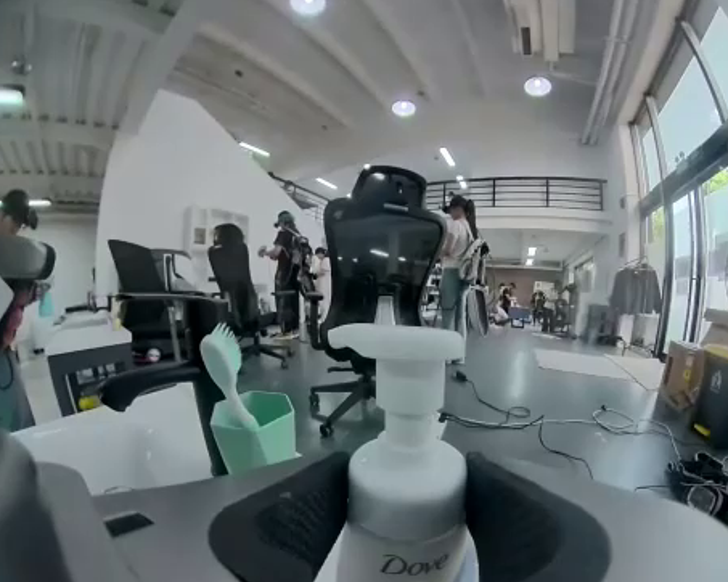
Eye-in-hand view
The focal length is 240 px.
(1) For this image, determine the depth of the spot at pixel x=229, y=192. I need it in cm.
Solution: 388.4
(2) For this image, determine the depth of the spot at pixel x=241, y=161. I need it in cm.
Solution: 404.7
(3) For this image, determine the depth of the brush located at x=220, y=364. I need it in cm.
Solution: 12.1
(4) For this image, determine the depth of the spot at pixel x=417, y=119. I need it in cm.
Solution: 606.5
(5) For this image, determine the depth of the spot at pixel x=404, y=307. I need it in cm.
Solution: 108.3
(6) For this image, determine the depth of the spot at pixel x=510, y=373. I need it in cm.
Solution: 191.3
